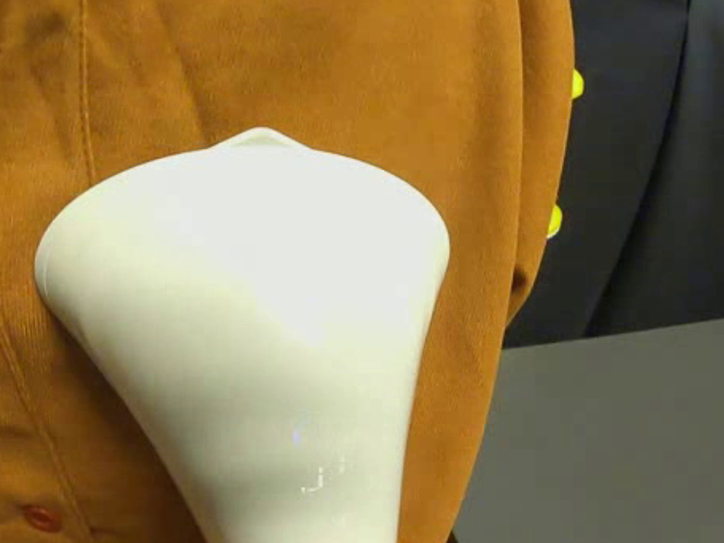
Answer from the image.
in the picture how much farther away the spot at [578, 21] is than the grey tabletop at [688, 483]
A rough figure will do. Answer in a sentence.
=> The spot at [578, 21] is 0.41 m farther back.
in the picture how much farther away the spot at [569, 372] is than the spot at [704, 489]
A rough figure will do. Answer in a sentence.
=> The spot at [569, 372] is 0.10 m farther back.
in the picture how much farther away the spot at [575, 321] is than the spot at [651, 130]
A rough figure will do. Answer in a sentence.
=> The spot at [575, 321] is 0.18 m farther back.
